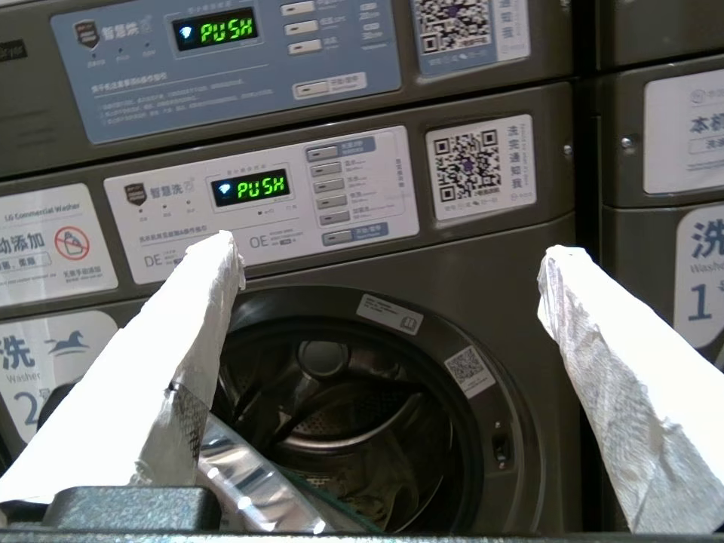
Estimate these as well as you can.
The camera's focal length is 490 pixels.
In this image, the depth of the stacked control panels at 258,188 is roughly 45.4 centimeters.
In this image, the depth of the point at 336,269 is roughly 48.3 centimeters.
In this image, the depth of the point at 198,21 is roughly 41.2 centimeters.
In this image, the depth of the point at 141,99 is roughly 42.8 centimeters.
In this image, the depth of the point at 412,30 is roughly 42.8 centimeters.
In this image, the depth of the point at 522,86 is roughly 46.0 centimeters.
